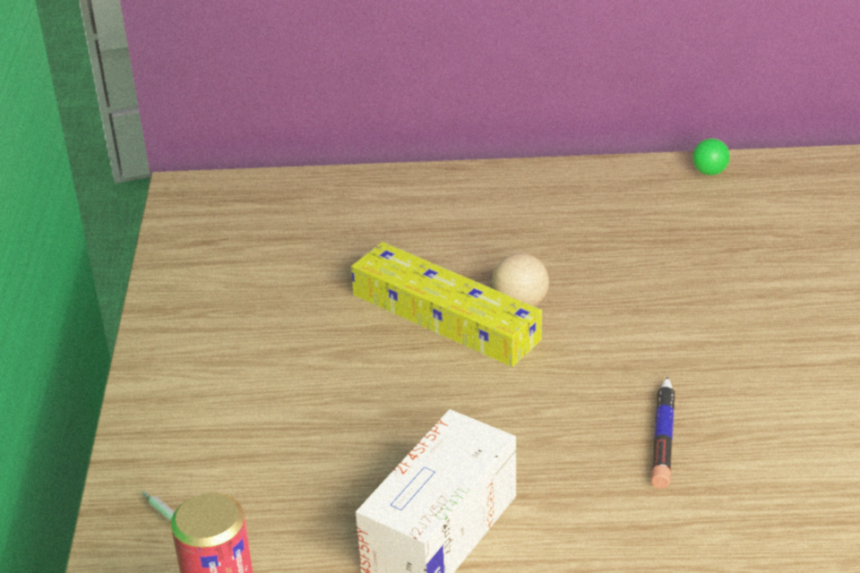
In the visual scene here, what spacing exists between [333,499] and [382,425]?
0.097 meters

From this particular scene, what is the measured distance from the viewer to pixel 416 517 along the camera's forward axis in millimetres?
1200

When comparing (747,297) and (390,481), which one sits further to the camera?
(747,297)

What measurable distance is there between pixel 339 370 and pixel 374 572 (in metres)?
0.260

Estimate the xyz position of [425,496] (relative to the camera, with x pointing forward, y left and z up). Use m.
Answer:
(1.217, 0.003, -0.165)

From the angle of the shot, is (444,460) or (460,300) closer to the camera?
(444,460)

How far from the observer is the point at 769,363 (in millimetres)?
1435

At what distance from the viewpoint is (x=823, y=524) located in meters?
1.275

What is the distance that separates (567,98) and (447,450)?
59.1cm

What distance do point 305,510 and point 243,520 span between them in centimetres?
18.9

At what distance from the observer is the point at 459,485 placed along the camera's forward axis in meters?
1.225

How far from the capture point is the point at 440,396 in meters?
1.414

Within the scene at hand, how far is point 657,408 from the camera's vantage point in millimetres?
1375

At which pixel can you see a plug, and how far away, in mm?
[159,506], 1304 mm

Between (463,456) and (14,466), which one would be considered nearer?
(463,456)

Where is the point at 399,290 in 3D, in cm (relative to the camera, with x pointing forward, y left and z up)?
(148.6, 3.0, -0.4)

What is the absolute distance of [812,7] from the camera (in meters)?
1.656

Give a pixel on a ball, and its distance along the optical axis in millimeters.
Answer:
(710,157), 1654 millimeters

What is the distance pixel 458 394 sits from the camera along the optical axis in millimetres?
1415
